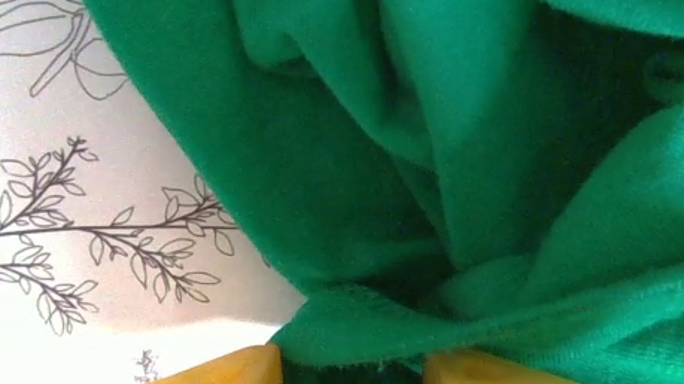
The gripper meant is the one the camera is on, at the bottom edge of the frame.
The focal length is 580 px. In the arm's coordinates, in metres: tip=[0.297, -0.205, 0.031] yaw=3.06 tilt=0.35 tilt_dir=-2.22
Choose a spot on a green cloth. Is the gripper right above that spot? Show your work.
Green cloth: pixel (477, 51)
Where the gripper would land: (351, 364)
Gap right in the picture: about 0.017 m
Gap up in the picture: about 0.050 m
Picture right, in the arm's axes = (cos(yaw), sin(yaw)) = (cos(3.06), sin(3.06)) = (-0.997, 0.082)
Picture up, in the arm's axes = (-sin(yaw), cos(yaw)) = (-0.082, -0.997)
Move = gap right * picture right + gap up * picture up = 0.017 * (-0.997, 0.082) + 0.050 * (-0.082, -0.997) = (-0.021, -0.048) m
Target = tip + move = (0.297, -0.205) + (-0.021, -0.048) = (0.276, -0.253) m
Distance to move = sqrt((-0.021)^2 + (-0.048)^2) = 0.052 m
Lined up (within 0.02 m)? 0.052 >= 0.02, so no
